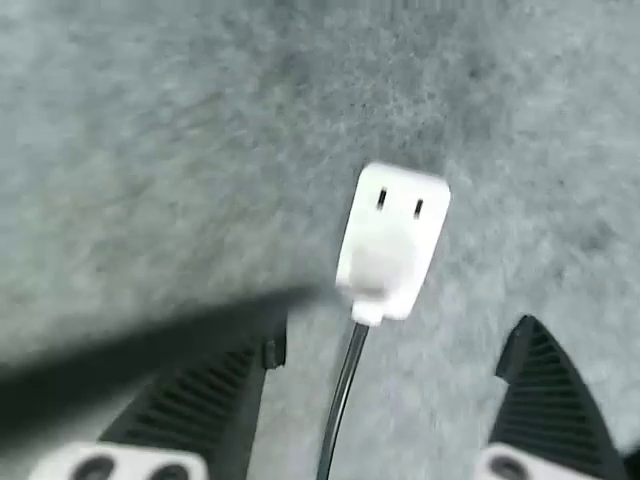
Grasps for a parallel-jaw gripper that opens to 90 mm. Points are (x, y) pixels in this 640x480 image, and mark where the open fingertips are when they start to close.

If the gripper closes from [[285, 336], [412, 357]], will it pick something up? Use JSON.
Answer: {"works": false, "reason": "misses"}

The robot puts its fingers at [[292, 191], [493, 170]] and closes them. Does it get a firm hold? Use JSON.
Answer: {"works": true}

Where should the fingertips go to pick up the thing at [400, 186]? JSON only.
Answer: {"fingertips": [[312, 223], [448, 254]]}

